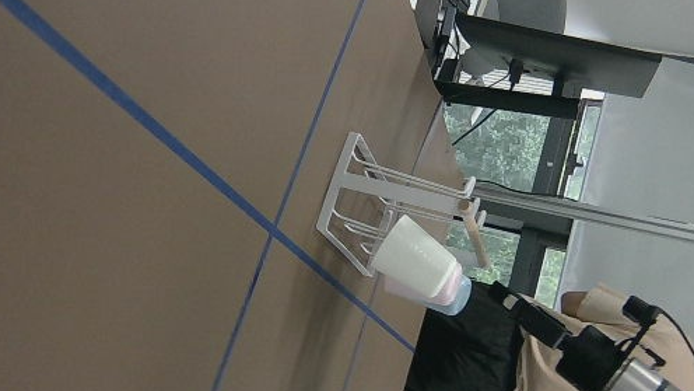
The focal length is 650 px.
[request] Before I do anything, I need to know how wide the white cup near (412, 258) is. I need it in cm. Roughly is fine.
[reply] Around 9 centimeters across.
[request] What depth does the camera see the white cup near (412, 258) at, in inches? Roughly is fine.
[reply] The depth is 29 inches.
